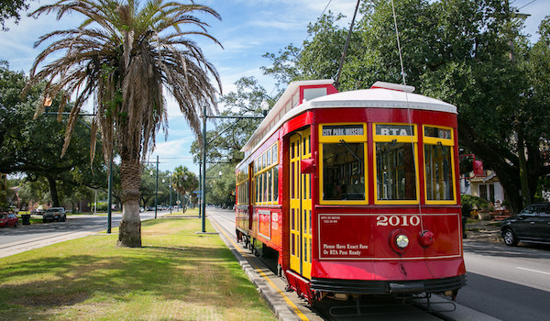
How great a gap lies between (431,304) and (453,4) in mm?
13267

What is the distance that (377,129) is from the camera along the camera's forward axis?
19.7ft

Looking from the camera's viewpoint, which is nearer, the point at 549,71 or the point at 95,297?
the point at 95,297

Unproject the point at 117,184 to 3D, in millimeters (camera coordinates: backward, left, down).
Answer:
(-50875, 19033, 2941)

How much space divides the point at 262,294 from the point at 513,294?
15.5ft

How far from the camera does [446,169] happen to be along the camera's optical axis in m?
6.23

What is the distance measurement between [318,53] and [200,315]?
1718 centimetres

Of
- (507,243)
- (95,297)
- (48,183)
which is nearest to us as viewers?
(95,297)

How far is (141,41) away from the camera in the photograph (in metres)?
13.8

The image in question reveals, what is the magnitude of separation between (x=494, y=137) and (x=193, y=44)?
13546 millimetres

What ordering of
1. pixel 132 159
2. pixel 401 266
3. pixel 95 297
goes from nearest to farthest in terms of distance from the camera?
pixel 401 266
pixel 95 297
pixel 132 159

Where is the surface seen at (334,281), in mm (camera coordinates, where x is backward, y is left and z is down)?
(-5660, -796, 1624)

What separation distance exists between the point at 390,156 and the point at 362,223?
105cm

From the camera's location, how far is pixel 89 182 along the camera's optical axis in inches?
1767

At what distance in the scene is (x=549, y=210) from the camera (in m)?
15.5

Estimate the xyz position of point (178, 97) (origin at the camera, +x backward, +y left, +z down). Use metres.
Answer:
(-14.18, 3.26, -2.12)

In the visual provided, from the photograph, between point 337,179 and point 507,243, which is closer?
point 337,179

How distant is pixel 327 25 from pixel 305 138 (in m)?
17.1

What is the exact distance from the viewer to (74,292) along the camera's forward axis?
7285 millimetres

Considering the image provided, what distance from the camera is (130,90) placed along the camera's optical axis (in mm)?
12758

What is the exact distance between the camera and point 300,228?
670 cm

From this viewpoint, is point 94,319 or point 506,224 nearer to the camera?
point 94,319

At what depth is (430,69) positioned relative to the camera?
1705 centimetres
